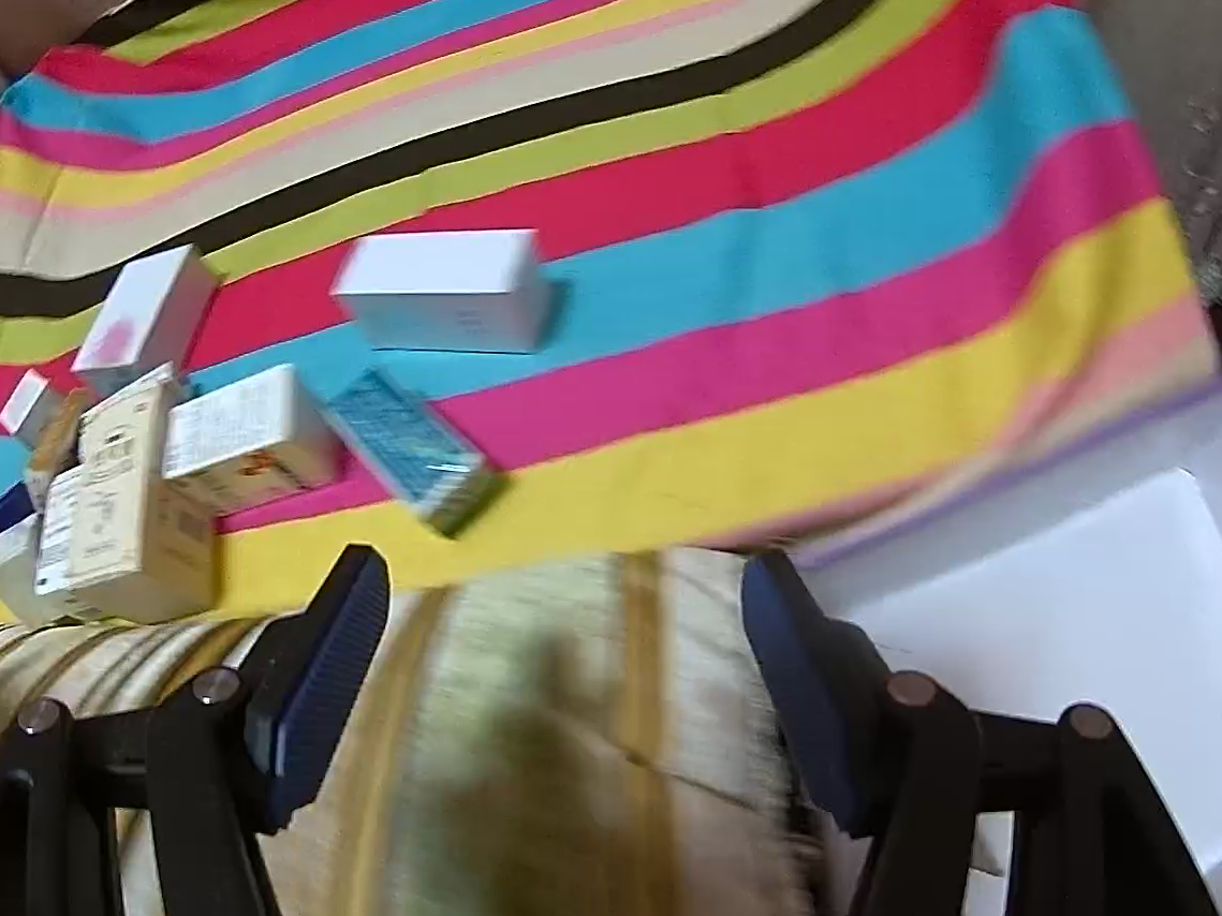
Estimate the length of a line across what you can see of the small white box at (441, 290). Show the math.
True size ≈ 5.2 cm
Opposite edges: (441, 232), (441, 350)
Size in the image = 350 - 232 = 118 px
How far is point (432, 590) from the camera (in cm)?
21.2
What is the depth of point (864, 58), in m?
0.32
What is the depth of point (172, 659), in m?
0.19
